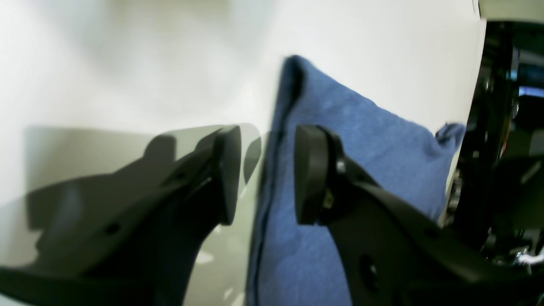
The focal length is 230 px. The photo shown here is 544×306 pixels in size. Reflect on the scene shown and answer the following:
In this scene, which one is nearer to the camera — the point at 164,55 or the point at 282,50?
the point at 164,55

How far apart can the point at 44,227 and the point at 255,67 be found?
0.114 metres

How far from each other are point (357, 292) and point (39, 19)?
13.7 centimetres

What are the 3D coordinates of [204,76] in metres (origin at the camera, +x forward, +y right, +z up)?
(0.110, -0.035, 0.038)

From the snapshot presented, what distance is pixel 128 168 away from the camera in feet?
0.305

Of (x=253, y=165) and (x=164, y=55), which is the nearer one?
(x=164, y=55)

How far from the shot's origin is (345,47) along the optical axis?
0.192 m

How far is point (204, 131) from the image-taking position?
0.114 metres

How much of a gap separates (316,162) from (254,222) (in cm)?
7.5

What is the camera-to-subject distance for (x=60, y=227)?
0.264 ft

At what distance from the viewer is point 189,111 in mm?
107

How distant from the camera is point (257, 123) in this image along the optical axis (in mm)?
136

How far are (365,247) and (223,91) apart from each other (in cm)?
9.5

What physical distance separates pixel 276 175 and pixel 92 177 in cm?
9.5

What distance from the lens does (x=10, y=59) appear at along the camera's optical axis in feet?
0.221

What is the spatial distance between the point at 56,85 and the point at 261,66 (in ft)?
0.299

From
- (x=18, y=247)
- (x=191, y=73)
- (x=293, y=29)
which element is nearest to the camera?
(x=18, y=247)

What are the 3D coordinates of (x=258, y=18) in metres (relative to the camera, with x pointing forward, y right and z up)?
(0.128, -0.010, 0.076)

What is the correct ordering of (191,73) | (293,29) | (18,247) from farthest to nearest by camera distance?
(293,29) → (191,73) → (18,247)

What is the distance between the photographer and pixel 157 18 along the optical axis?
3.68 inches

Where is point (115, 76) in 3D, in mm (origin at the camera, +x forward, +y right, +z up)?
(86, -60, 30)

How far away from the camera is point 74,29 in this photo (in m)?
0.076

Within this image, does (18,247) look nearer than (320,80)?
Yes
